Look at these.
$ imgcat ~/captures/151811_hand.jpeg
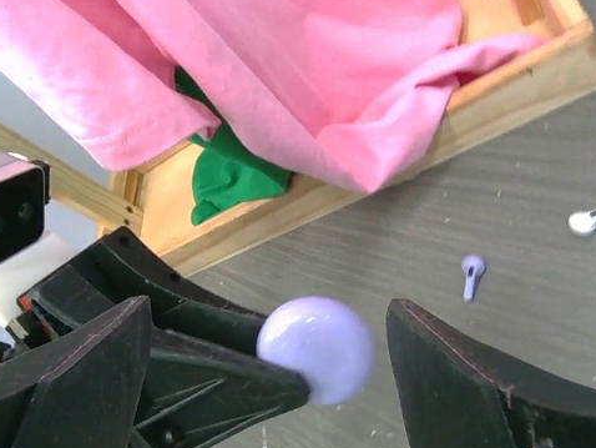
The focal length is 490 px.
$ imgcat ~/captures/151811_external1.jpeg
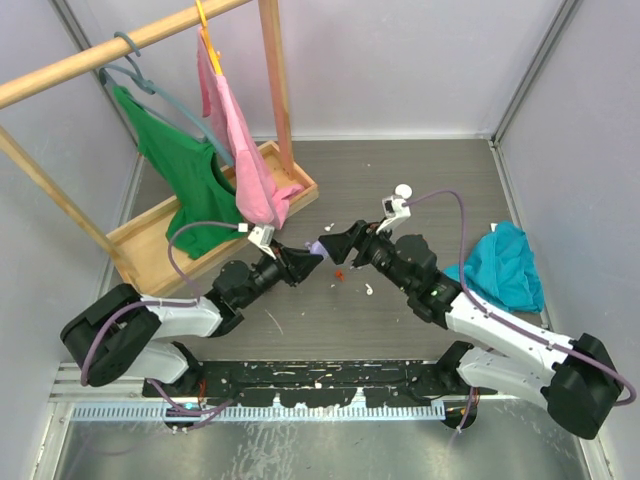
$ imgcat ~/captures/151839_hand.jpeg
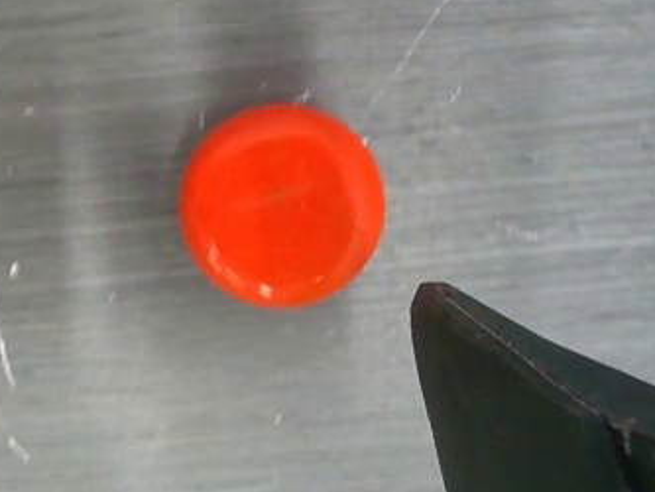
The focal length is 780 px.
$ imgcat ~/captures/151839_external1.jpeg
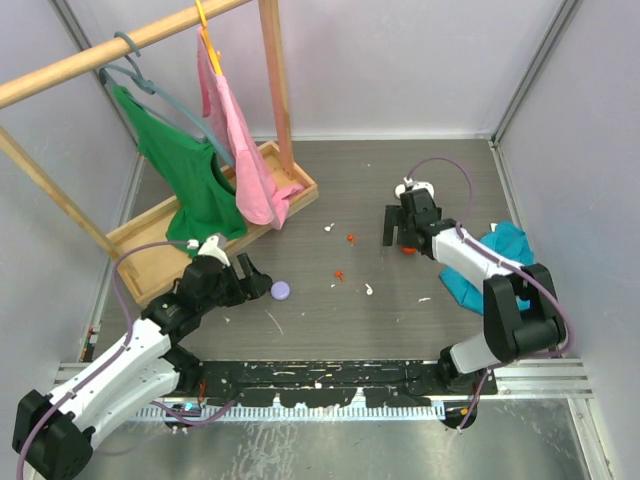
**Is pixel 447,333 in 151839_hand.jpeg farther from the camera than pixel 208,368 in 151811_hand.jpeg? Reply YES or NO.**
NO

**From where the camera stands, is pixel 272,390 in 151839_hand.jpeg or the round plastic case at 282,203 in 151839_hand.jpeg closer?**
The round plastic case at 282,203 in 151839_hand.jpeg

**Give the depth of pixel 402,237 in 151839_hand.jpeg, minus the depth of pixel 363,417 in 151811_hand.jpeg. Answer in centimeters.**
-14.7 centimeters

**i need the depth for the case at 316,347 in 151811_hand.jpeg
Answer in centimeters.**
19.7 centimeters

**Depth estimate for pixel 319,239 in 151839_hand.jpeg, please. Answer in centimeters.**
18.2 centimeters

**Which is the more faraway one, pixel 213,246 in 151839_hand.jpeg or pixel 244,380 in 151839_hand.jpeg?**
Pixel 244,380 in 151839_hand.jpeg

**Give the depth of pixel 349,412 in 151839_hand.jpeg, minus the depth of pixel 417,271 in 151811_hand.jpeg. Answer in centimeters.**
-17.1 centimeters

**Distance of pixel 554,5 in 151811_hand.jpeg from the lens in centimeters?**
36.5 centimeters

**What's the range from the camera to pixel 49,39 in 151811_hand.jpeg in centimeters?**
21.4 centimeters

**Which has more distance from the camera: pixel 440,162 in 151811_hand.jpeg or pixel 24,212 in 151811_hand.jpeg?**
Pixel 440,162 in 151811_hand.jpeg

